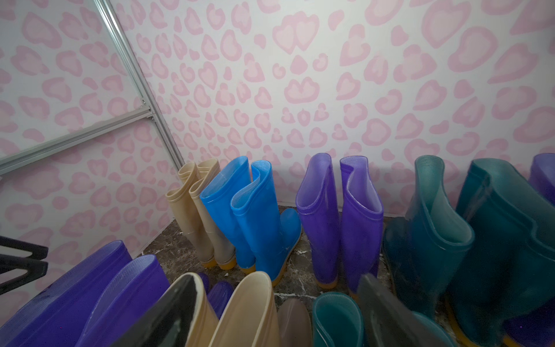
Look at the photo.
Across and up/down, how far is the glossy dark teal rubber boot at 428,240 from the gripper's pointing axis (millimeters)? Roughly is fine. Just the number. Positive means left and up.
[-188, -86]
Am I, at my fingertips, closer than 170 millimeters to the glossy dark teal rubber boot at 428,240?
no
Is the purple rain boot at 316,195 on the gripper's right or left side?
right
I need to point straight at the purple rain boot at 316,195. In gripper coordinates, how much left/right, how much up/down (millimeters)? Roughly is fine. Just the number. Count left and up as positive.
[-67, -86]
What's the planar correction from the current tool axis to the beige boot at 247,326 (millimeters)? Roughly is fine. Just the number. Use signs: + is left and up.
[32, -150]
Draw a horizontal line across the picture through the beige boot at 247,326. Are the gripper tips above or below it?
above
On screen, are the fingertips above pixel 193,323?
yes
